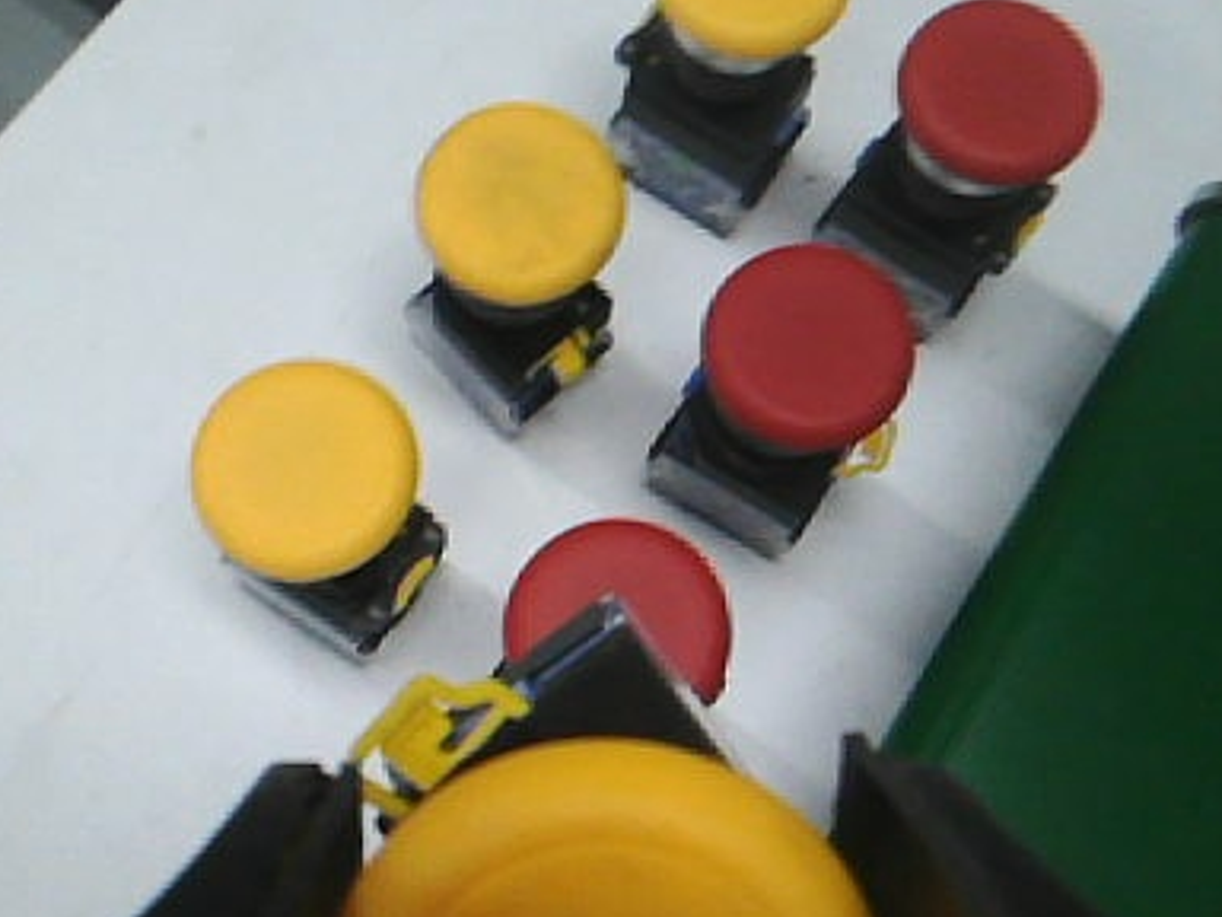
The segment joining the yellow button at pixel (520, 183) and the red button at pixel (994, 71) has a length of 91 millimetres.
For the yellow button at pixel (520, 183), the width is 36 millimetres.
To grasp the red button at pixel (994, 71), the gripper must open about 37 millimetres.
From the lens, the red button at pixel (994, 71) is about 290 millimetres away.
